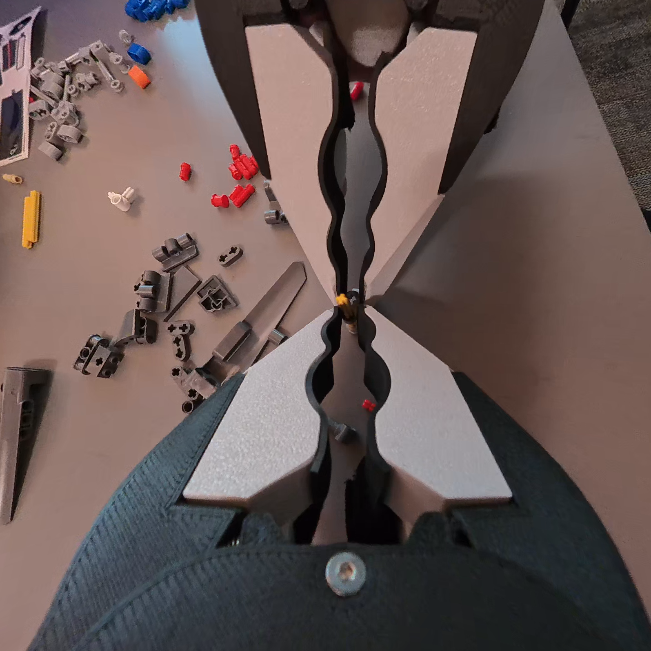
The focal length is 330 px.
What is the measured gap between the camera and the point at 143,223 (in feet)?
0.744

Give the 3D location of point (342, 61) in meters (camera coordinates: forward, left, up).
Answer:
(0.115, -0.007, 0.087)

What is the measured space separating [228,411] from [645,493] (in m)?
0.167

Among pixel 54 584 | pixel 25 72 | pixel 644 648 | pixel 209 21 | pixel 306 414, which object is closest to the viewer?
pixel 644 648

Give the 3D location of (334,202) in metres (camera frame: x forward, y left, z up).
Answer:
(0.126, -0.005, 0.045)

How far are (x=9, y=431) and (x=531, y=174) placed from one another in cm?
31.9

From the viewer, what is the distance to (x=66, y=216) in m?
0.246

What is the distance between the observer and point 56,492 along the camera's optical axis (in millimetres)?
190

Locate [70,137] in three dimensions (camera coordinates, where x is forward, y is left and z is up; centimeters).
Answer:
(25.6, 17.6, 13.0)

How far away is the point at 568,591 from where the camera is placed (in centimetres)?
4.5

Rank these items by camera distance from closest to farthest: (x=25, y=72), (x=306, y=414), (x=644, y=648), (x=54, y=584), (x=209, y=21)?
1. (x=644, y=648)
2. (x=306, y=414)
3. (x=209, y=21)
4. (x=54, y=584)
5. (x=25, y=72)

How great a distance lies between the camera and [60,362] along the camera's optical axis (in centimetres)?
21.4

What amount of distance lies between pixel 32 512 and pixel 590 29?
164.3 cm

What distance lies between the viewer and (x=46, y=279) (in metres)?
0.235

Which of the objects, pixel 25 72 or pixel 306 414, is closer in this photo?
pixel 306 414

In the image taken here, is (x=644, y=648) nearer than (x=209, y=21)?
Yes

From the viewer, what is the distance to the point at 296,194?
12.5 centimetres

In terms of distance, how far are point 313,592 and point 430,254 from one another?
159mm

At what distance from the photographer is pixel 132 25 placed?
28.3 cm

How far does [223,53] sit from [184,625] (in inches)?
5.37

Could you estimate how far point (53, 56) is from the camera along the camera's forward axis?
29.7 centimetres

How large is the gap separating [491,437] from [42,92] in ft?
1.267

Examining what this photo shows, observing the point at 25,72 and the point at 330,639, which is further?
the point at 25,72
